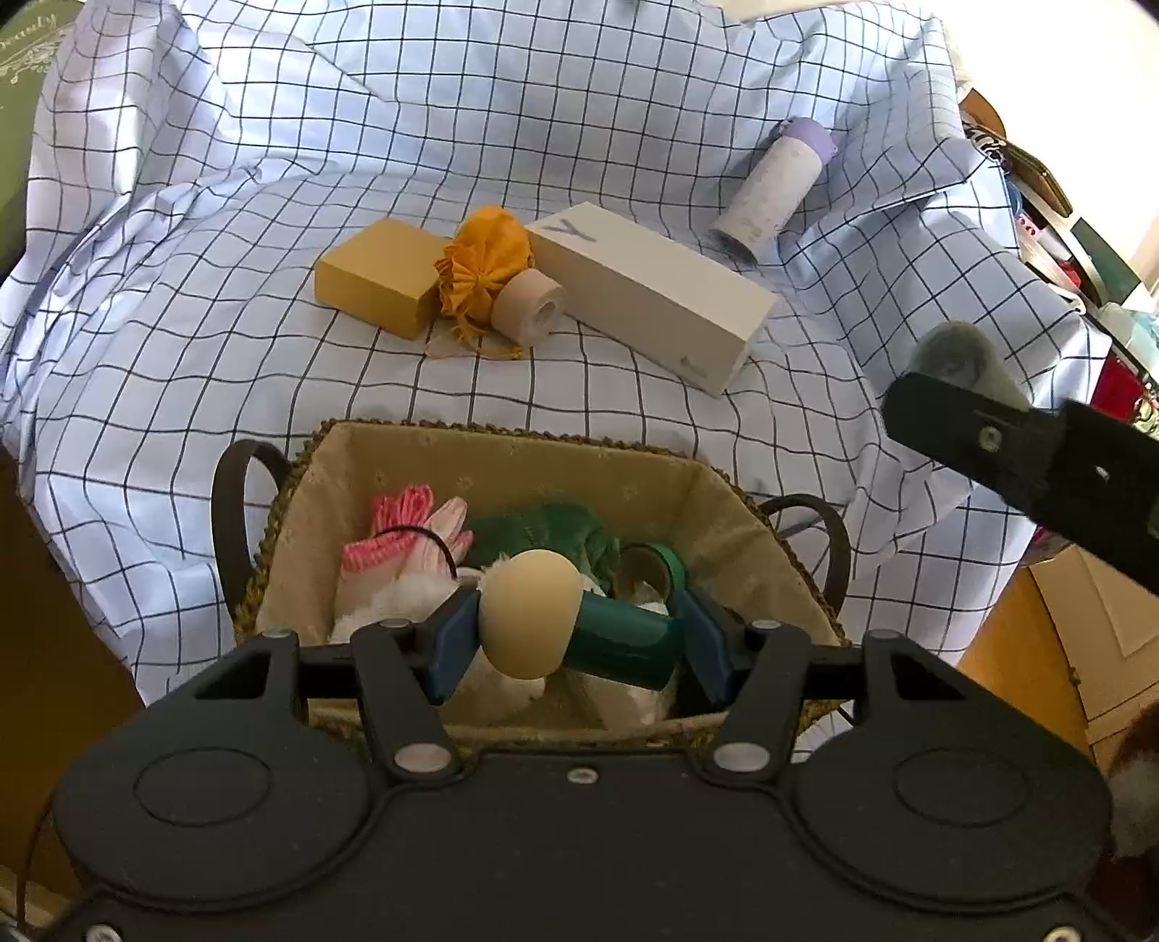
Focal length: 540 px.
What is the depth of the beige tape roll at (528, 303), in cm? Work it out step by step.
Physical size ~ 4.7 cm
Edges: (508, 339), (548, 276)
Size in the image = sqrt((548 - 508)**2 + (339 - 276)**2) = 75 px
Distance from the camera = focal length * physical size / size in the image = 540 * 4.7 / 75 = 33.8 cm
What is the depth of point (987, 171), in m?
0.331
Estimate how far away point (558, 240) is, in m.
0.355
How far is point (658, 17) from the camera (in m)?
0.416
